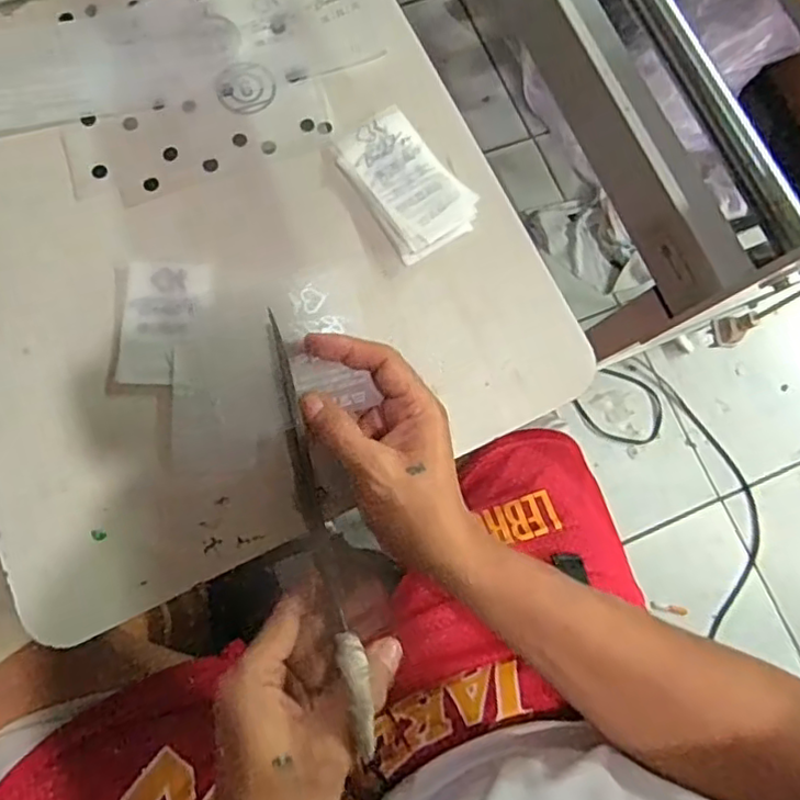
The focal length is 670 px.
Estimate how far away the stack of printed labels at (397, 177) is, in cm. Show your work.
Opposite edges: (368, 121), (451, 242)
Physical span ~ 10.6 cm
Apparent span = sqrt((451 - 368)**2 + (242 - 121)**2) = 147 px
Distance from the camera = focal length * physical span / apparent span = 670 * 10.6 / 147 = 48.3 cm
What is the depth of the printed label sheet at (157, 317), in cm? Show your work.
Opposite edges: (172, 263), (155, 386)
Physical span ~ 8.4 cm
Apparent span = sqrt((172 - 155)**2 + (386 - 263)**2) = 124 px
Distance from the camera = focal length * physical span / apparent span = 670 * 8.4 / 124 = 45.4 cm
